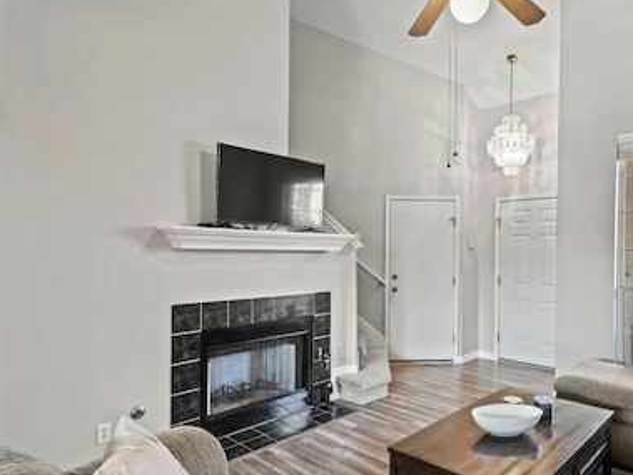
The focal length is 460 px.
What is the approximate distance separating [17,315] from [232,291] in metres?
1.21

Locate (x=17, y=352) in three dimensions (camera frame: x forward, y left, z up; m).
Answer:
(2.66, 1.50, -0.60)

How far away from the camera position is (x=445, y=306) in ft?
17.4

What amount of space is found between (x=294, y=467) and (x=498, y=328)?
355cm

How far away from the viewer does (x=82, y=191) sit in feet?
9.42

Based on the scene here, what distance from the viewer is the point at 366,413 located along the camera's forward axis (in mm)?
3651

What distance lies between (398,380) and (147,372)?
8.07 ft

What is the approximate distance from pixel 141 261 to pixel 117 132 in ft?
2.52

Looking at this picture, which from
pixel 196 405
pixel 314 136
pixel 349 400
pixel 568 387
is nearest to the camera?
pixel 568 387

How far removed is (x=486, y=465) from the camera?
1725 millimetres

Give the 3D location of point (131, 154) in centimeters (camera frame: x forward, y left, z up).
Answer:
(304, 107, 49)

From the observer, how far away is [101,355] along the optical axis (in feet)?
9.52

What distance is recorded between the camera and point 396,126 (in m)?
5.32

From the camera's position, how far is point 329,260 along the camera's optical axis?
4102mm

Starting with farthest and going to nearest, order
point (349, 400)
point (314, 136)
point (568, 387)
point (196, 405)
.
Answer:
point (314, 136), point (349, 400), point (196, 405), point (568, 387)

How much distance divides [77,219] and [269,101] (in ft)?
5.25

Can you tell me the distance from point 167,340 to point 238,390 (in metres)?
0.83

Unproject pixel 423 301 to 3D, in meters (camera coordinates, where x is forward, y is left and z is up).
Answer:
(5.31, -1.29, -0.77)

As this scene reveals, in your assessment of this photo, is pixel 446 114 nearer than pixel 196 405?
No

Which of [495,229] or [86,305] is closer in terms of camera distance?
[86,305]

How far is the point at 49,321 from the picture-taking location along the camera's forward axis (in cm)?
275

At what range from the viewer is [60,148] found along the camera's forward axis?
2.82 metres

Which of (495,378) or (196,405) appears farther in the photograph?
(495,378)
